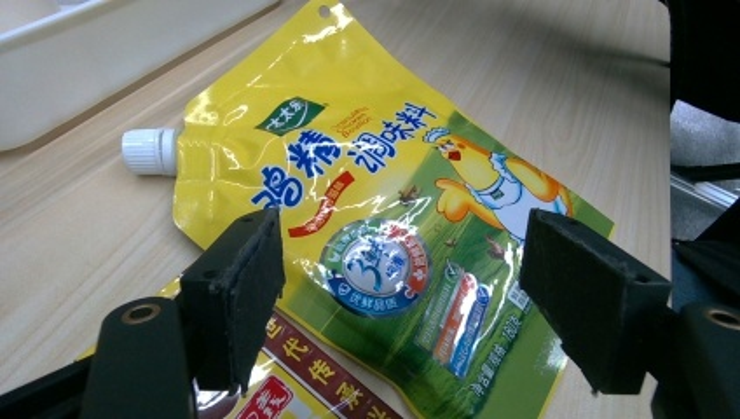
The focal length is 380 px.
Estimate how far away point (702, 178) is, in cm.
123.8
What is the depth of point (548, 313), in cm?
9.0
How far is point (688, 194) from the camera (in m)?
1.209
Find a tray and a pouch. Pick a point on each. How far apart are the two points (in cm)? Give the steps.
Tray: pixel (105, 60), depth ≈ 17.3 cm
Pouch: pixel (376, 217), depth ≈ 15.9 cm
Difference across the image ≈ 14.3 cm
Depth difference = 17.3 − 15.9 = 1.4 cm
Distance = √(difference across the image² + depth difference²) = √(14.3² + 1.4²) = 14.4 cm
